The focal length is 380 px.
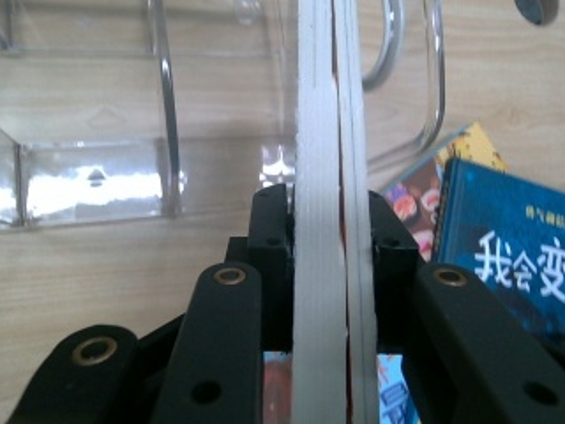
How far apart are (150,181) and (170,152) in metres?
0.021

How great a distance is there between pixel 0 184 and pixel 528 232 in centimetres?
33.4

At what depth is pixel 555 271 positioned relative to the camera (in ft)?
0.886

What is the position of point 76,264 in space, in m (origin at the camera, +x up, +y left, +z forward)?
(-0.030, 0.117, 0.215)

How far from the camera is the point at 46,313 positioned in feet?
0.683

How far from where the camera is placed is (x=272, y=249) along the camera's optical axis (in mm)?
81

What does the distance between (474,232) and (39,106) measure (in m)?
0.280

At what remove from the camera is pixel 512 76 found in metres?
0.317

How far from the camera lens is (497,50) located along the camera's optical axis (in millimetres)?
315

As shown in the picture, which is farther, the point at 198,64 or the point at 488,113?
the point at 488,113

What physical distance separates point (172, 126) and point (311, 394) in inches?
7.92

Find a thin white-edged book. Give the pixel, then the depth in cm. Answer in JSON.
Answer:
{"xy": [329, 133], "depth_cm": 9.0}

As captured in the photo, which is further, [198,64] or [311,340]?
[198,64]

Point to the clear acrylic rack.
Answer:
(96, 166)

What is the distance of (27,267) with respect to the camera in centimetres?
20.8

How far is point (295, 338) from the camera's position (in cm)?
7.5

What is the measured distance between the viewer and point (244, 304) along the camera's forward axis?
6.8cm

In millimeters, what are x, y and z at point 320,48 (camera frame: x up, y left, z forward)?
(41, -9, 96)
